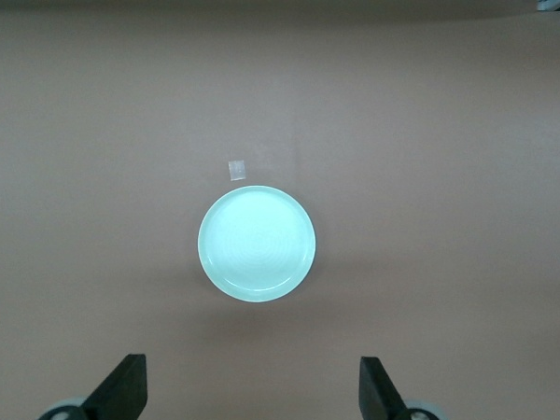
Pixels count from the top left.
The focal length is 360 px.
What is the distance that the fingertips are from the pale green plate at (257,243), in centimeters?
approximately 42.1 cm
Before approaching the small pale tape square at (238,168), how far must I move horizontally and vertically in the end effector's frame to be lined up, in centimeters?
left by 5.1 cm / up by 12.0 cm
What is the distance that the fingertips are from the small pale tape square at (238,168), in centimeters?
approximately 44.2 cm
